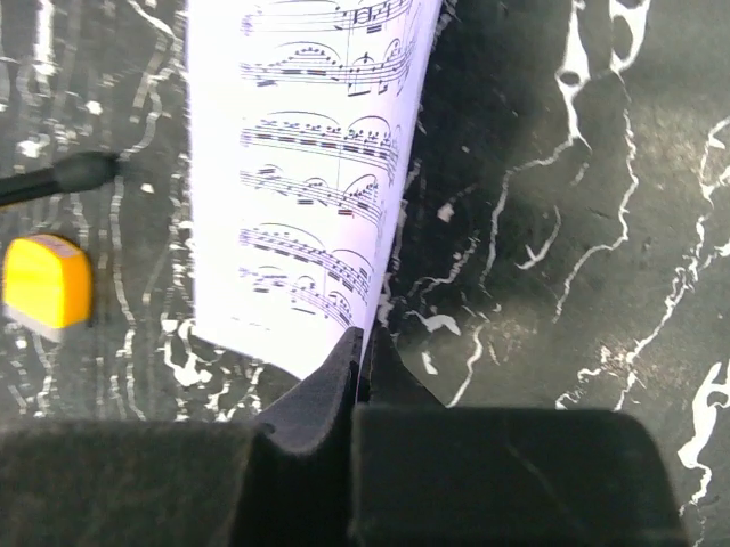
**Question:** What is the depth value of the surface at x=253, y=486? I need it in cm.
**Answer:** 3.8

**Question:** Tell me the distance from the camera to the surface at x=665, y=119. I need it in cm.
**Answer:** 16.2

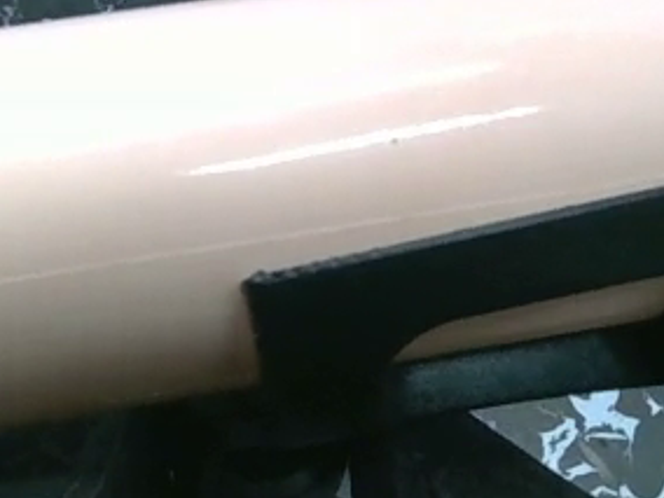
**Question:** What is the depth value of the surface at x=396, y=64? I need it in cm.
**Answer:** 7.6

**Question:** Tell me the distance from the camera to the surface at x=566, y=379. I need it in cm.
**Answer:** 8.8

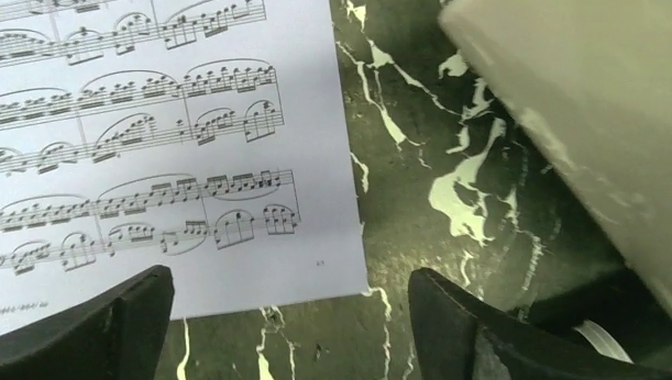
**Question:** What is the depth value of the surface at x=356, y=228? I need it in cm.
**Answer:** 22.6

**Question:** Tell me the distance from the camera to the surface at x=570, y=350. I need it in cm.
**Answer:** 8.2

